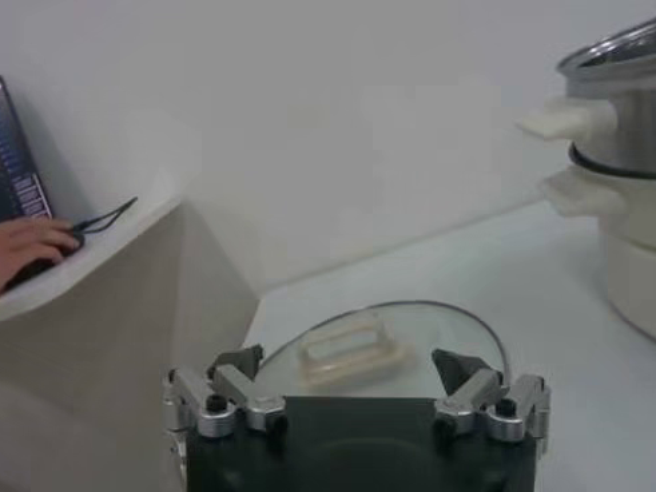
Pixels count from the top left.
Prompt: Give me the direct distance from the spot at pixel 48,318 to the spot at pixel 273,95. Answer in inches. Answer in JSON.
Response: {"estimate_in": 22.2}

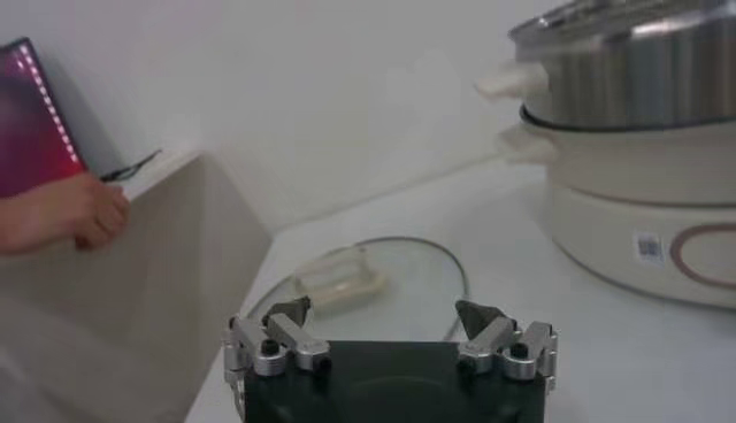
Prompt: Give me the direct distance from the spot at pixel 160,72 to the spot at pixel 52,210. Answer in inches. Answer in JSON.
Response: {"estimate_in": 12.8}

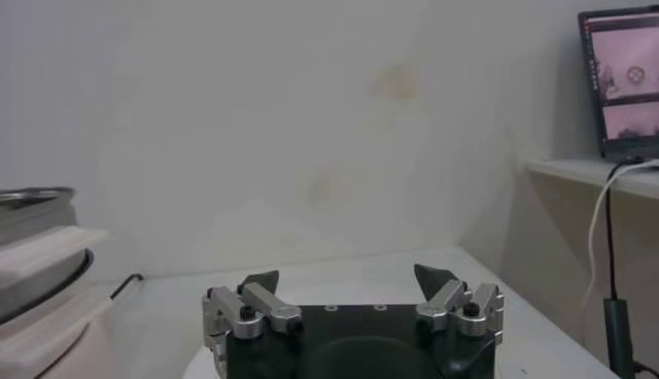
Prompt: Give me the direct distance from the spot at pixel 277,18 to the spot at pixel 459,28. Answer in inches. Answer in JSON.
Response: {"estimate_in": 12.4}

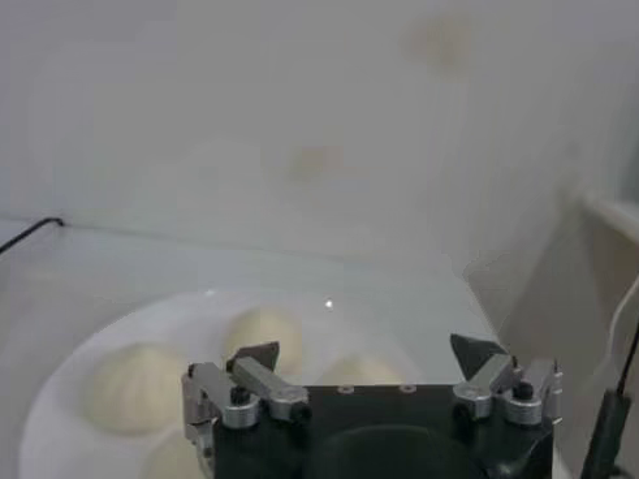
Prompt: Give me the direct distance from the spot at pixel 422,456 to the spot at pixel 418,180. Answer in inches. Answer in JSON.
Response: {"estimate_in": 19.3}

